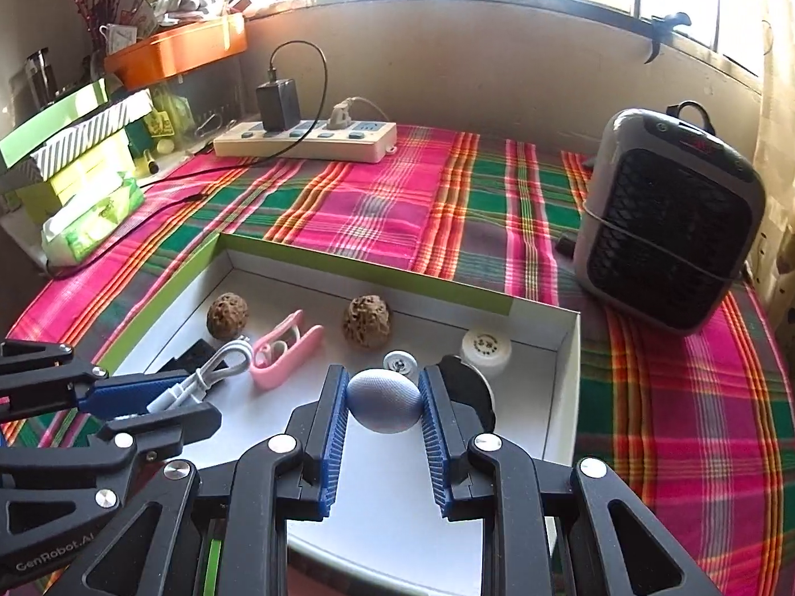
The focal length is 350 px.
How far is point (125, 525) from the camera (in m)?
0.04
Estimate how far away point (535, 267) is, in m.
0.24
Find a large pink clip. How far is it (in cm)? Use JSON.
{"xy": [279, 352], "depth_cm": 19.3}
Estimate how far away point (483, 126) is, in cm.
48.6
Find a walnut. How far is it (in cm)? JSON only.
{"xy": [368, 321], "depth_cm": 18.1}
